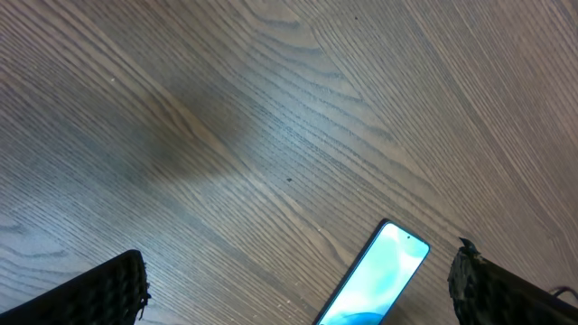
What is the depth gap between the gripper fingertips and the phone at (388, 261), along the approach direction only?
0.181 metres
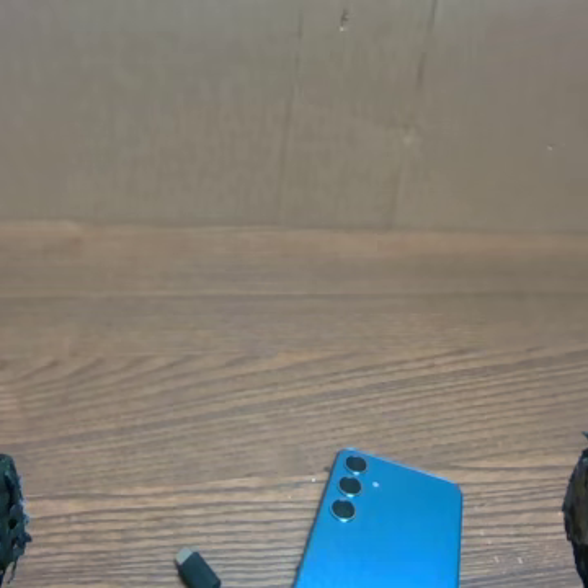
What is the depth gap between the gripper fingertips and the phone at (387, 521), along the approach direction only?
0.129 metres
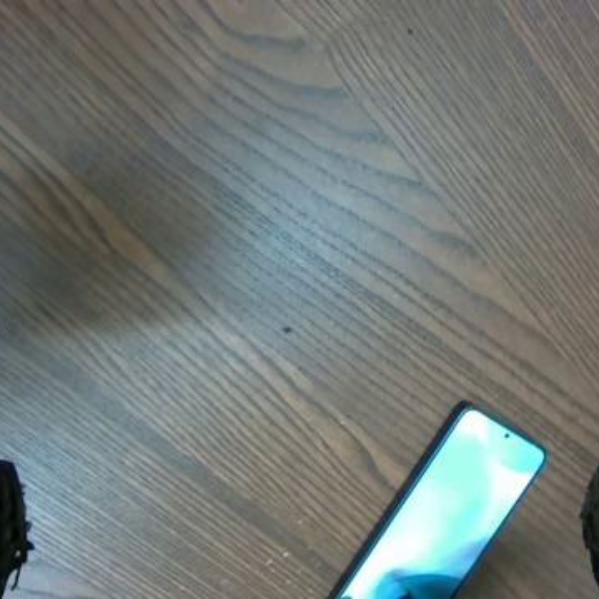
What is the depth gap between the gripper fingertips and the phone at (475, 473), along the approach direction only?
0.183 metres
